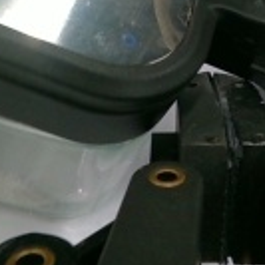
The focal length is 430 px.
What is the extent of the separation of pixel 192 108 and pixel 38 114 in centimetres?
3.2

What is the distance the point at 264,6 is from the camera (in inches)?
3.08

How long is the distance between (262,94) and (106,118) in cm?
3.8

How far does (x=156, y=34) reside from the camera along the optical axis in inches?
2.95

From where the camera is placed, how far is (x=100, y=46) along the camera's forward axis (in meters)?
0.071

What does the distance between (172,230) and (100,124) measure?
2.3 cm

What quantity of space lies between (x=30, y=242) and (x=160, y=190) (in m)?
0.021

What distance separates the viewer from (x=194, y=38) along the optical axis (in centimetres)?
7.7

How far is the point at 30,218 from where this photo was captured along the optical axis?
0.142 metres

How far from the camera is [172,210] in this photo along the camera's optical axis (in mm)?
66

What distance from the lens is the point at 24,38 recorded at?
0.222 ft

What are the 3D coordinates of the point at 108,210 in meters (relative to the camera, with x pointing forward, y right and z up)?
(0.148, -0.008, -0.026)

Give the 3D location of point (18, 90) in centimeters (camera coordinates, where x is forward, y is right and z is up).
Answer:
(7.1, -1.8, 0.7)

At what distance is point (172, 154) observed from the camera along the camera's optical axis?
9.1 cm

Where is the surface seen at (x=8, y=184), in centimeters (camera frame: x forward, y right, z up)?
(13.1, -3.6, -1.5)

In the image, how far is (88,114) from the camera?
73 mm
